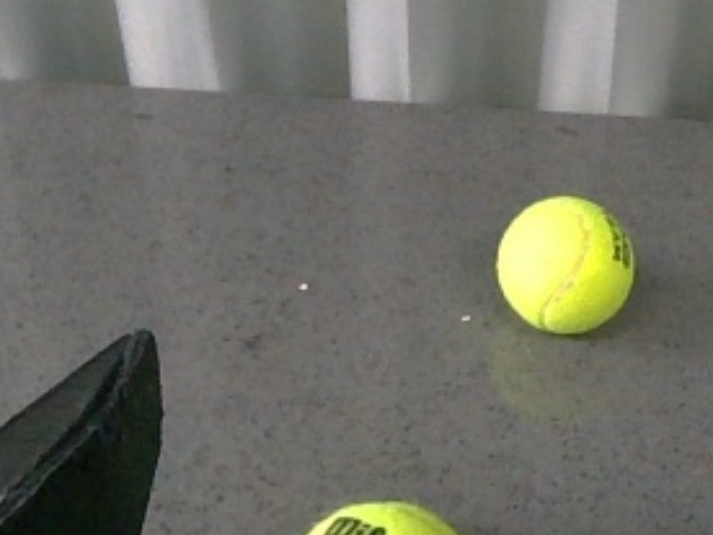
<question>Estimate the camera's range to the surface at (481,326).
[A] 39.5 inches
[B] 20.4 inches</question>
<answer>[B]</answer>
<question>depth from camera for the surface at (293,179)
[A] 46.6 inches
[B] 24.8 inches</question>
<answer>[B]</answer>
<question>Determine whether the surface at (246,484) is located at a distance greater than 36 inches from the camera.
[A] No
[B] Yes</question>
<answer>[A]</answer>
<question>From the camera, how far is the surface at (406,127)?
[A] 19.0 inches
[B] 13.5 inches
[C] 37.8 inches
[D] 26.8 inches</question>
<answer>[D]</answer>
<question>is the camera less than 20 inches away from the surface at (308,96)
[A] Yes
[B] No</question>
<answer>[B]</answer>
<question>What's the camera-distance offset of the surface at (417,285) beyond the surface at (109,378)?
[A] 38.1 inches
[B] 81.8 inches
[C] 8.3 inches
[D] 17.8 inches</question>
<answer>[D]</answer>
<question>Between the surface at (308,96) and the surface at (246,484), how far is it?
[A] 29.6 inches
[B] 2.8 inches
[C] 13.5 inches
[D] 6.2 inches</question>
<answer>[C]</answer>
